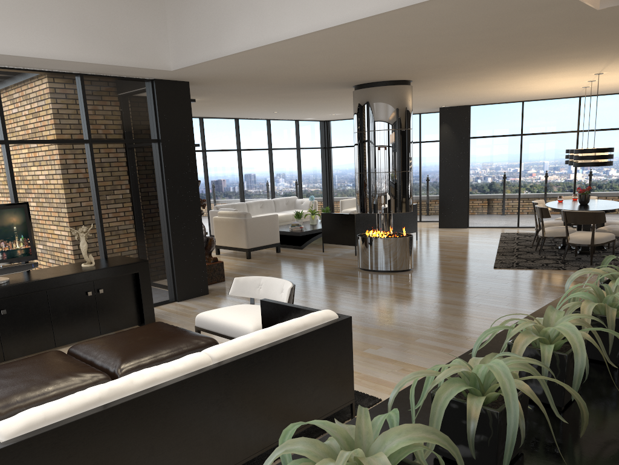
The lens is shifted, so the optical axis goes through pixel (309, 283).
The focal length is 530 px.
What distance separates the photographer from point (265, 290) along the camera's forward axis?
492 centimetres

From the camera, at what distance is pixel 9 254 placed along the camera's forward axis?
16.6 feet

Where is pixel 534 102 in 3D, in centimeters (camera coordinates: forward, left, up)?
(1142, -480, 387)

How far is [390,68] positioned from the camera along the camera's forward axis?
21.0 feet

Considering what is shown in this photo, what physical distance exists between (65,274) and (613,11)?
5.30 meters

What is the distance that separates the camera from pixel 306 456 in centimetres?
84

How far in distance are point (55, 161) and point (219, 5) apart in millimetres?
2381

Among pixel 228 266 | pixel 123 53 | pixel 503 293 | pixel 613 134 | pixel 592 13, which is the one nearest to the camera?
pixel 592 13

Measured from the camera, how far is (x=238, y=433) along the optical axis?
2.74m

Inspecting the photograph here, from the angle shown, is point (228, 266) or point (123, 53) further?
point (228, 266)

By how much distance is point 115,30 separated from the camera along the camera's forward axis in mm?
5362

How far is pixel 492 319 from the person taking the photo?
5550 mm

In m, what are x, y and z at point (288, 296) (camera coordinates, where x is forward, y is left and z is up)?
(4.49, 0.18, -0.11)

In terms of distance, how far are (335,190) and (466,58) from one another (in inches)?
347

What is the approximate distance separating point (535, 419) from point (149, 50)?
5.65m

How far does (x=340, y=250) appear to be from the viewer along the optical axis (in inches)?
402

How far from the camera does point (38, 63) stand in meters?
5.15

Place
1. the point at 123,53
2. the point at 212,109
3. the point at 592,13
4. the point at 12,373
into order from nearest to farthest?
the point at 12,373 → the point at 592,13 → the point at 123,53 → the point at 212,109

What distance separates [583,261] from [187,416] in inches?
290

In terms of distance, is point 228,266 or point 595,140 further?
point 595,140

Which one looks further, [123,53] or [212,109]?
[212,109]

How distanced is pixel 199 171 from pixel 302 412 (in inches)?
374

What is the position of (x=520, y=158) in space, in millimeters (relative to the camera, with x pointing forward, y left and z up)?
(11717, -4626, 2736)
